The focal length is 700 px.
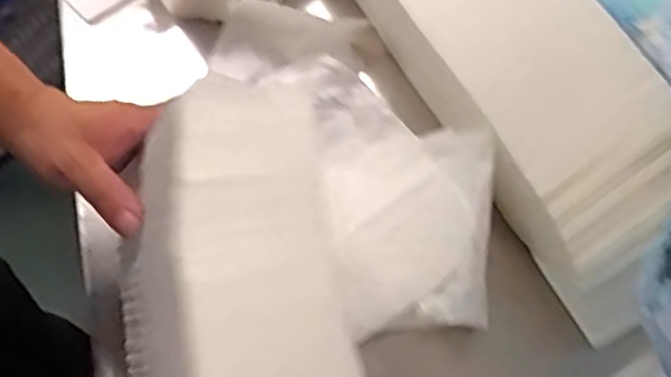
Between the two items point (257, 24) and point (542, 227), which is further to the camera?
point (257, 24)

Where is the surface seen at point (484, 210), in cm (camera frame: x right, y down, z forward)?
(11.9, 1.8, 54.7)

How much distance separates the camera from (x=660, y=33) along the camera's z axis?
57.5 cm

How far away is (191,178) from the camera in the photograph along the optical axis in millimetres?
384

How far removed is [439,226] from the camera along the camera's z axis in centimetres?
57.2

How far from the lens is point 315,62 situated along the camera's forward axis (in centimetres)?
65.2

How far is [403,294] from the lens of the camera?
0.572 meters

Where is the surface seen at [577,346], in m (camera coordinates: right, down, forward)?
(0.202, 0.132, 0.570)

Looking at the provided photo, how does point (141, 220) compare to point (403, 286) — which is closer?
point (141, 220)

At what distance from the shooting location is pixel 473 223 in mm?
550

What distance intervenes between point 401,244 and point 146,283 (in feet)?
0.758

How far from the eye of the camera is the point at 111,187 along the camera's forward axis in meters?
0.444

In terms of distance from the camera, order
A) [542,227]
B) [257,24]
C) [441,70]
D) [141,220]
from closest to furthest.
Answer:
[141,220]
[542,227]
[441,70]
[257,24]

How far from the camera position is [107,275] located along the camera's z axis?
60.3cm

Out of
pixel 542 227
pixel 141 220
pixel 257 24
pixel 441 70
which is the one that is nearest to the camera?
pixel 141 220

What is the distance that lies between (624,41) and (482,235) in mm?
211

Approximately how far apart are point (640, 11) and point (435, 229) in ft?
0.858

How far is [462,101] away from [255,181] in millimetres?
243

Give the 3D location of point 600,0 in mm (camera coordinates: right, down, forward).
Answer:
(232, -164, 594)

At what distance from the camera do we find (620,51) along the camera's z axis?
58.2cm

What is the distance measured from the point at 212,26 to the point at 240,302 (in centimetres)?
43.6

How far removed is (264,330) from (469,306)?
238 millimetres
